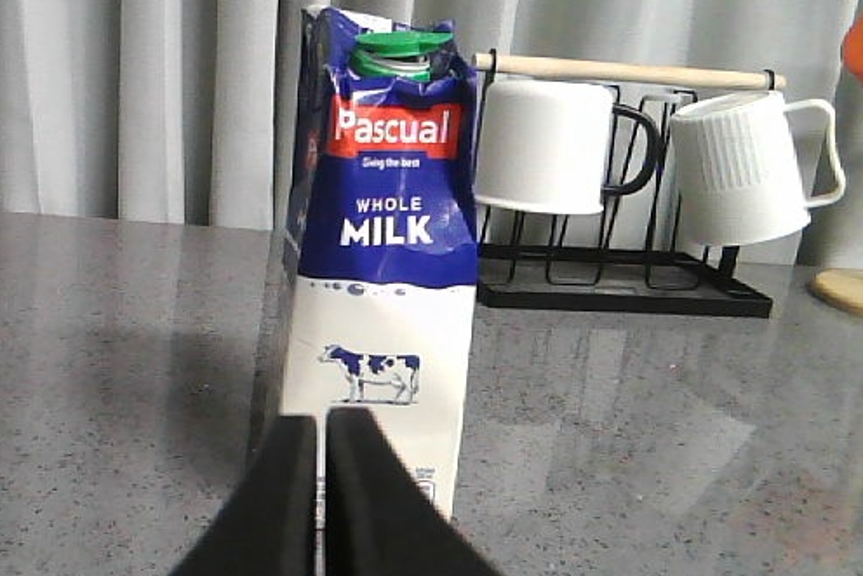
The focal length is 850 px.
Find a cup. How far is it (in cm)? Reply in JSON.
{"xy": [740, 183], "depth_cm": 60.3}
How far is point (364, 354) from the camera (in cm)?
31.1
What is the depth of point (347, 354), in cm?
31.1
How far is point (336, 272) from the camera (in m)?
0.30
